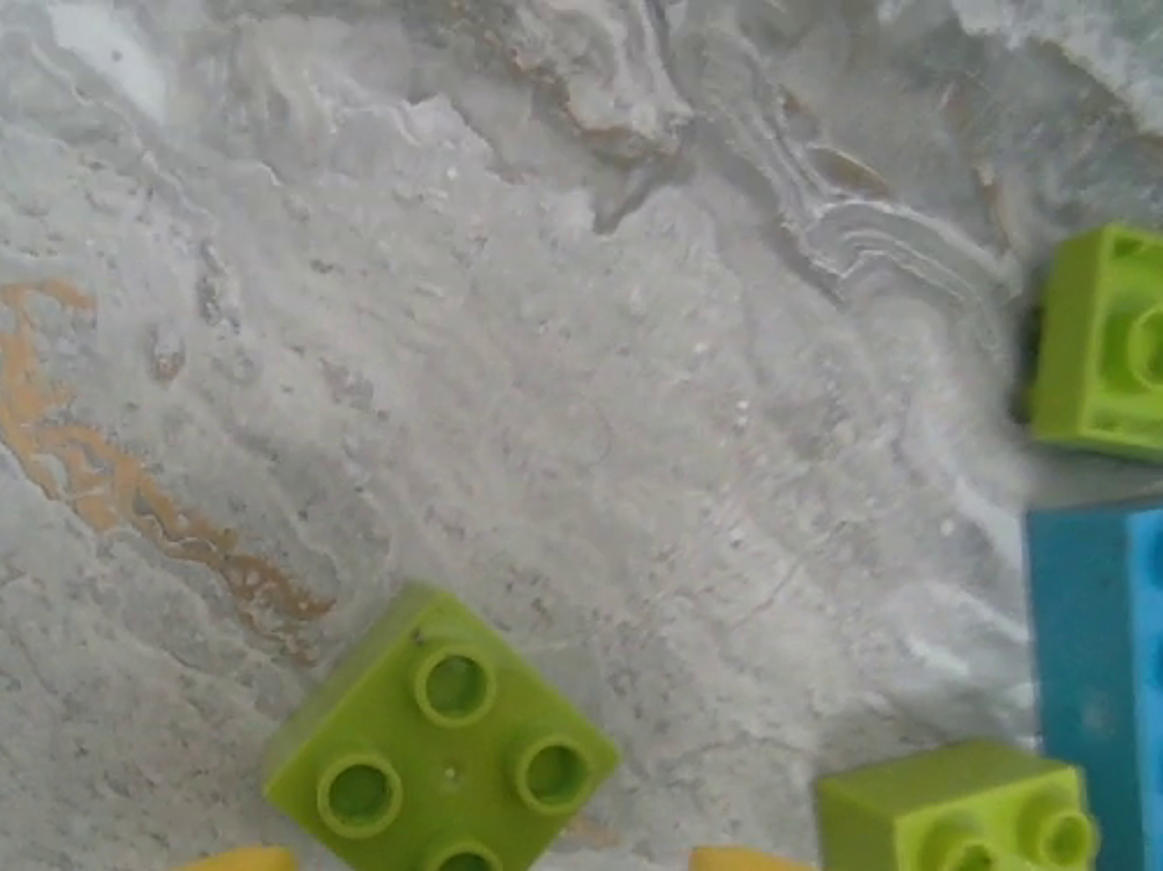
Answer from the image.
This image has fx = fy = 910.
> Quick check: is the green brick near 436,765 narrow enough for fingers that open to 7 cm?
yes
> Relative to the green brick near 436,765, which way is the blue brick near 1117,573 in the photo: right or left?
right
> left or right: which way does the green brick near 436,765 go to reach the lime brick near 1122,371?
right
